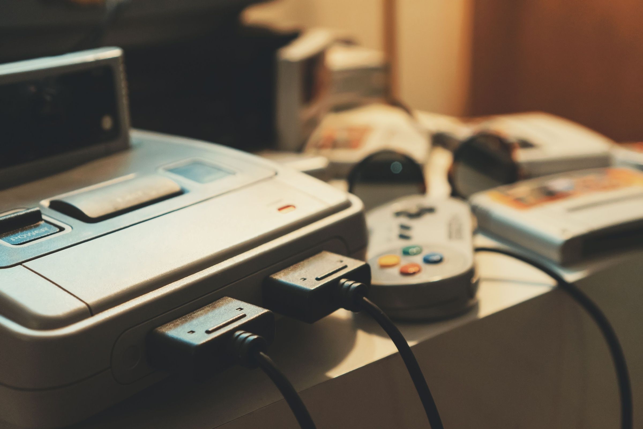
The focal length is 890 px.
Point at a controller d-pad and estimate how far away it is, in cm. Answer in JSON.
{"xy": [415, 211], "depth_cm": 52.2}
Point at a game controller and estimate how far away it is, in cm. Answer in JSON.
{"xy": [422, 258], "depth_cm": 46.2}
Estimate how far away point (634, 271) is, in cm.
50.3
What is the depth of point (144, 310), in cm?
37.1
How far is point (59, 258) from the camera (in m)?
0.385
